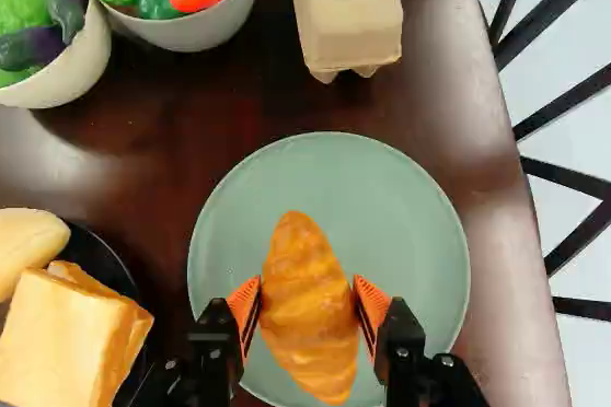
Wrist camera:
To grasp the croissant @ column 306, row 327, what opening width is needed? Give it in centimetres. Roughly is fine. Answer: 6
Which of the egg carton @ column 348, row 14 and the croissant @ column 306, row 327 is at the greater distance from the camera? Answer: egg carton
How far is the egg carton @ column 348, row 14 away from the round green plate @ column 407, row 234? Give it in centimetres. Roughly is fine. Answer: 20
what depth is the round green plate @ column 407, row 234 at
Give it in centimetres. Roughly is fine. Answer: 25
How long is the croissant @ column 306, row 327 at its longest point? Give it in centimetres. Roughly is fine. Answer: 11
